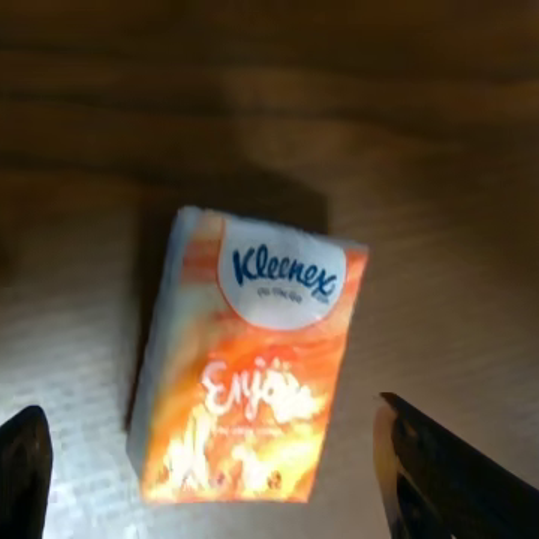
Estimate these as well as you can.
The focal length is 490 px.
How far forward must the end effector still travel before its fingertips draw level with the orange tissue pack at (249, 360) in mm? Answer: Roughly 24 mm
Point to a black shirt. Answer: No black shirt in view
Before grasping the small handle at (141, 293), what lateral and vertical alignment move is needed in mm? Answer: No small handle in this image
